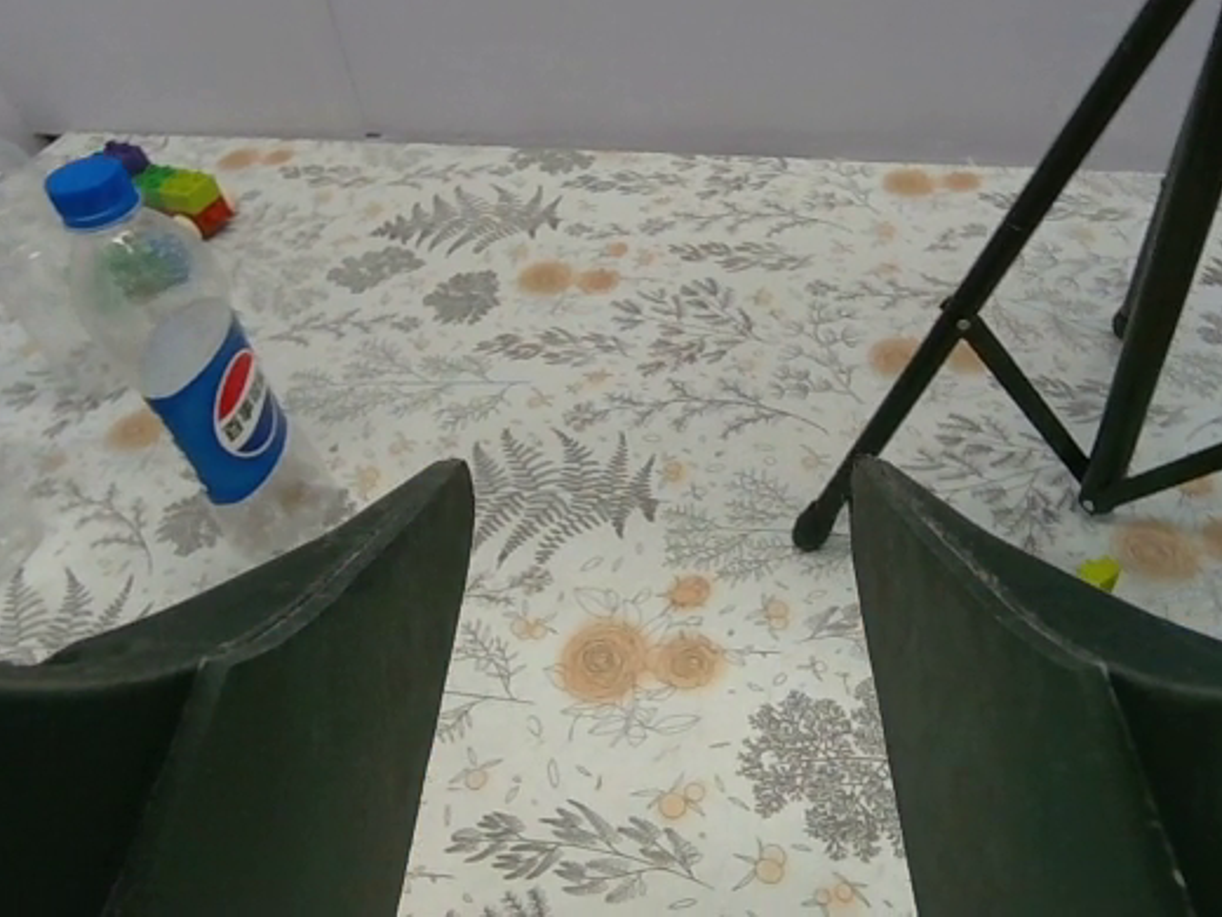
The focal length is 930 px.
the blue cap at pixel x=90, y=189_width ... 29 millimeters.
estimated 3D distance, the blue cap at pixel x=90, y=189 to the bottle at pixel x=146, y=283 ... 44 millimeters.
